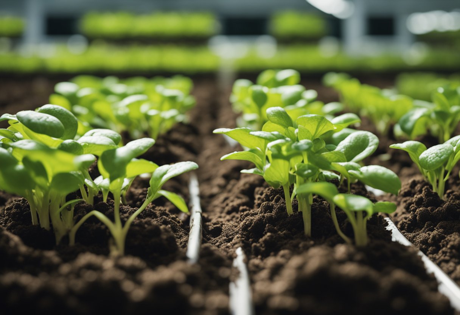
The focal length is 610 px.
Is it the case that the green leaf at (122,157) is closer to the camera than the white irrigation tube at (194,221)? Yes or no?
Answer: Yes.
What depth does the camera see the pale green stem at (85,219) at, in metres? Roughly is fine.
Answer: 0.31 metres.
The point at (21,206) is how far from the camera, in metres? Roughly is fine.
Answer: 0.36 metres.
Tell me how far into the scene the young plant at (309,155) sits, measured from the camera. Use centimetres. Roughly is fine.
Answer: 32 centimetres.
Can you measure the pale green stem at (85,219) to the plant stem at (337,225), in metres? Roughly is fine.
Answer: 0.13 metres.
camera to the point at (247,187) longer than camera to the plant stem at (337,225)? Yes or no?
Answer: Yes.
